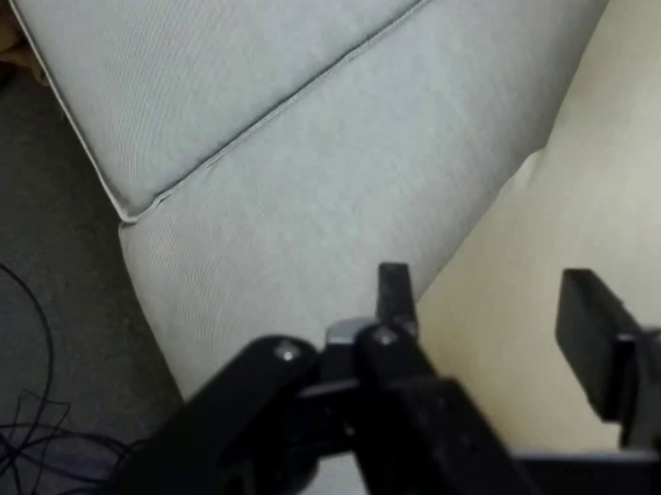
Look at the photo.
Is pixel column 452, row 47 less than 200 mm from the camera?
a. No b. Yes
Answer: a
Pixel column 507, row 30 — depth?
a. 453 mm b. 226 mm
Answer: a
Distance between pixel column 275, row 3 and pixel column 31, row 365 please
a. 1024 mm b. 10871 mm c. 4947 mm d. 2251 mm
Answer: a
is pixel column 55, row 151 further away than 2000 mm from cam
a. Yes b. No
Answer: b
Work out how far pixel column 482, row 187 is from the camera's viewpoint.
a. 1795 mm b. 446 mm c. 895 mm d. 223 mm
Answer: b
In this image, is pixel column 31, row 365 over 2000 mm away from the camera?
a. Yes b. No
Answer: b
How far apart are pixel column 55, row 151 and pixel column 230, row 387 in real space, point to point?
a. 597 mm b. 1311 mm c. 2882 mm
Answer: b
